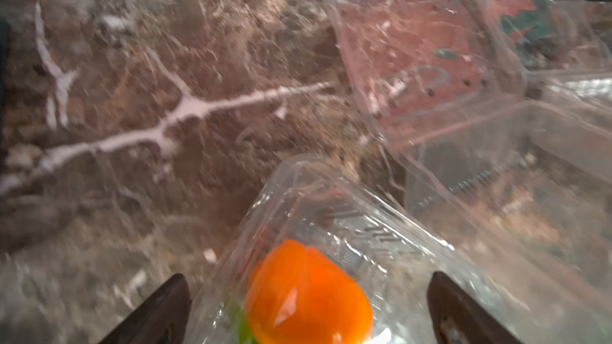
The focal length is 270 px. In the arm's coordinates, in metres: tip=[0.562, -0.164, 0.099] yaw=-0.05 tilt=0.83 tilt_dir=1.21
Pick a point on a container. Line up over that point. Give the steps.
Container: at (311, 208)
Spot straight below the gripper: (268, 261)
Gap right in the picture ≈ 0.029 m
Gap up in the picture ≈ 0.030 m
Picture right, in the arm's axes = (cos(yaw), sin(yaw)) = (cos(-0.05), sin(-0.05)) = (0.999, -0.050)
Picture up, in the arm's axes = (-sin(yaw), cos(yaw)) = (0.050, 0.999)
Move = gap right · picture right + gap up · picture up = 0.029 · (0.999, -0.050) + 0.030 · (0.050, 0.999) = (0.030, 0.029) m
Goal = tip + move = (0.562, -0.164) + (0.030, 0.029) = (0.592, -0.135) m
Length of the move = √(0.030² + 0.029²) = 0.042 m
Lined up before moving (within 0.02 m)? 0.042 ≥ 0.02, so no
